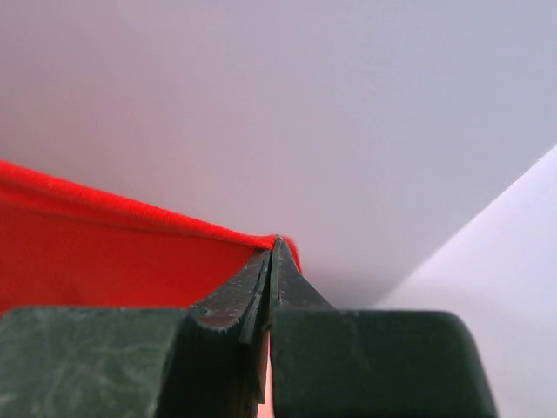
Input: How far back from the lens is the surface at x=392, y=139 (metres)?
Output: 0.34
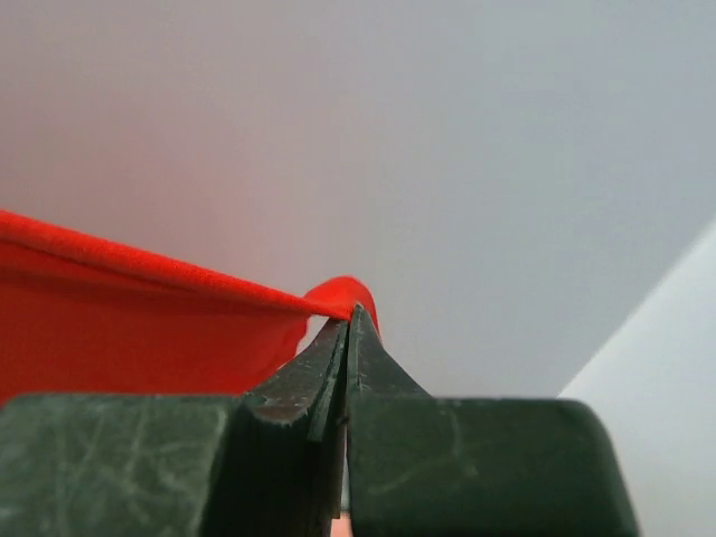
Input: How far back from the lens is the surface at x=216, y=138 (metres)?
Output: 0.31
